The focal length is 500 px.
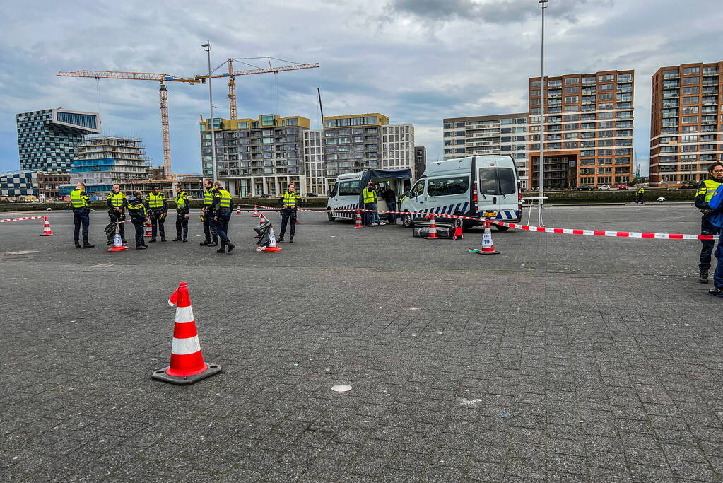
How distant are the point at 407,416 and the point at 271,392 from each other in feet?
3.54

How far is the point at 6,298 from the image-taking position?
24.9 ft

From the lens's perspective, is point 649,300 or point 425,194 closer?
point 649,300

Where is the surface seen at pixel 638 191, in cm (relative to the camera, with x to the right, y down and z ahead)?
(2274, -412, 4134)

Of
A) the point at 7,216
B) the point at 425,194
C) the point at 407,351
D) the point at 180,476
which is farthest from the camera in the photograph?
the point at 7,216

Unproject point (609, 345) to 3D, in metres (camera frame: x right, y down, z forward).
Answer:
(2.36, 0.99, 4.78)

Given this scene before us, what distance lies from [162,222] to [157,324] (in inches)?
449

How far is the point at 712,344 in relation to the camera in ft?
15.7

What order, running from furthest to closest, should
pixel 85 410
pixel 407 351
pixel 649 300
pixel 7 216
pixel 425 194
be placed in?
pixel 7 216 → pixel 425 194 → pixel 649 300 → pixel 407 351 → pixel 85 410

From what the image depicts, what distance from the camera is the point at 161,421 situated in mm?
3359

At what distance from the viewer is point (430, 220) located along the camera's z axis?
56.7ft

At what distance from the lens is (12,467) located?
9.20 ft

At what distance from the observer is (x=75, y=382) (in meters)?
4.05

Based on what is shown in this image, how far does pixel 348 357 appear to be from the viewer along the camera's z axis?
456cm

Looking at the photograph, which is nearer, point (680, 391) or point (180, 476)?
point (180, 476)

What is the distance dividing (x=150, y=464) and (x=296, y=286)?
17.7ft

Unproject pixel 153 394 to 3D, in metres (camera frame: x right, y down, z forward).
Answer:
(-1.57, 1.16, 3.80)

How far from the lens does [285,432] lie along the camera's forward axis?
3.17 m

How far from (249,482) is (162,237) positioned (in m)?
15.2

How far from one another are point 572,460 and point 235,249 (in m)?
12.2

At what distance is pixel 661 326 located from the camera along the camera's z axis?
543 centimetres

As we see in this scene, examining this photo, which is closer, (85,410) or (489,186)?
(85,410)

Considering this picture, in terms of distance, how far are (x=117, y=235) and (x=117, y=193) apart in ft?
4.53
